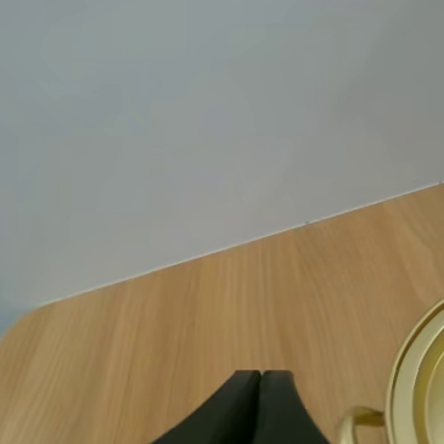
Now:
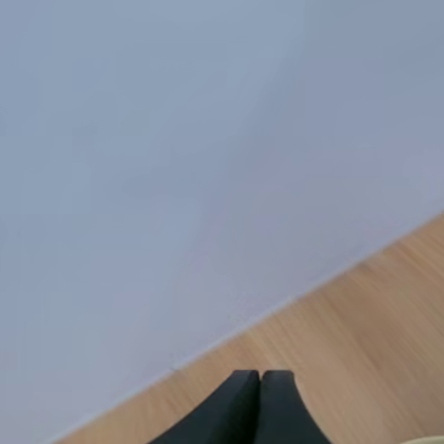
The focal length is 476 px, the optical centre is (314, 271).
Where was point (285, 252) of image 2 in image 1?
[442, 124]
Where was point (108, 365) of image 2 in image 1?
[253, 196]
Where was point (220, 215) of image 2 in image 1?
[391, 59]
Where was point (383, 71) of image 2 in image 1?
out of view
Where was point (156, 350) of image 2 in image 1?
[297, 196]
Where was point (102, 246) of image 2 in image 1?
[280, 59]
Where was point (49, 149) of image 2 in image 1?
out of view
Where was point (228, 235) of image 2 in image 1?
[393, 84]
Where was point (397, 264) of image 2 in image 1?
out of view
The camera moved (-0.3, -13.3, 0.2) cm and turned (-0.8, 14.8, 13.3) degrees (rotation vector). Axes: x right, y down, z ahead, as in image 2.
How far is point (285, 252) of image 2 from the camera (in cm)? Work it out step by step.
Same point in image 1: (442, 124)
Lens distortion: small
Without the rotation = (442, 124) rotated by (0.8, -14.8, -13.3) degrees = (281, 110)
Shift in y = 110 - 252 = -142 px
Pixels from centre = 110 - 271 = -161 px
Depth = (focal length * move down - pixels from centre * move ahead) / shift = (476 * (-13.3) - (-161) * 0.2) / (-142) = (-6330.8 - (-32.2)) / (-142) = -6298.6 / (-142) = 44.4 cm
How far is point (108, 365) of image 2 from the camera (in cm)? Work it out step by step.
Same point in image 1: (253, 196)
Lens distortion: small
Without the rotation = (253, 196) rotated by (0.8, -14.8, -13.3) degrees = (103, 216)
Shift in y = 216 - 365 = -149 px
Pixels from centre = 216 - 271 = -55 px
Depth = (focal length * move down - pixels from centre * move ahead) / shift = (476 * (-13.3) - (-55) * 0.2) / (-149) = (-6330.8 - (-11)) / (-149) = -6319.8 / (-149) = 42.4 cm
